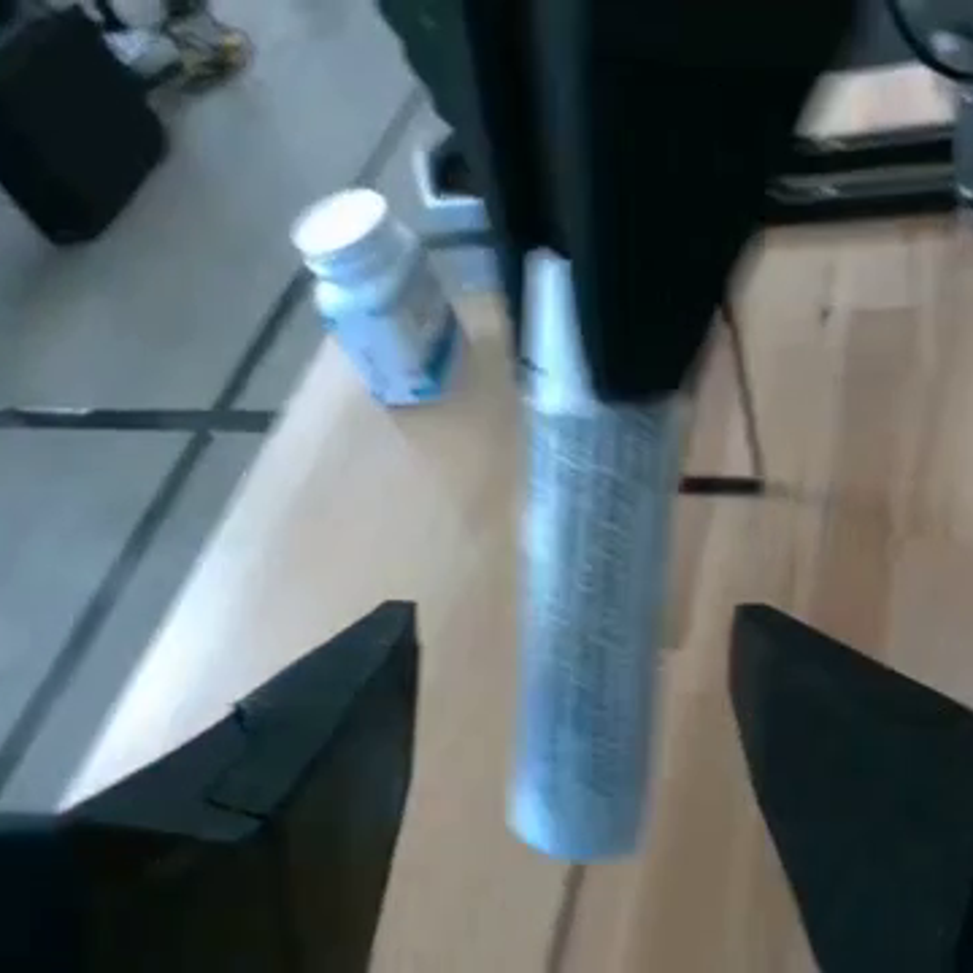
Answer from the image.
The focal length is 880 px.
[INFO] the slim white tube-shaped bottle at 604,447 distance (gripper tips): 1.0 in
